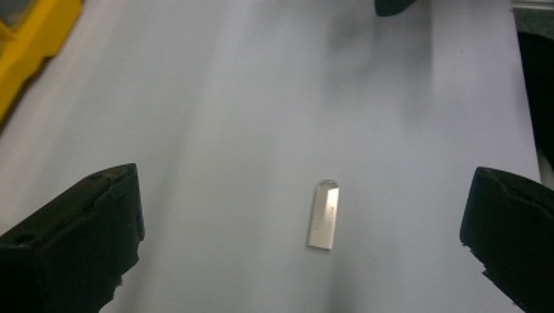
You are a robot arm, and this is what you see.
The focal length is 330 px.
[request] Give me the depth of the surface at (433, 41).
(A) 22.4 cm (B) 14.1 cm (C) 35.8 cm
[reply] A
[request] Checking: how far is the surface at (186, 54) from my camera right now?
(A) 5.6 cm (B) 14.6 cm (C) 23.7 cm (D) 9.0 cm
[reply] C
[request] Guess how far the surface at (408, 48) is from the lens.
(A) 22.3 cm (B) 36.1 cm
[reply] A
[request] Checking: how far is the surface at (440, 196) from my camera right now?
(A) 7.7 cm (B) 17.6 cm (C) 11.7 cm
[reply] B
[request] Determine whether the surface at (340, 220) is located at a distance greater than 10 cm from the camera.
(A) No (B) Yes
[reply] B
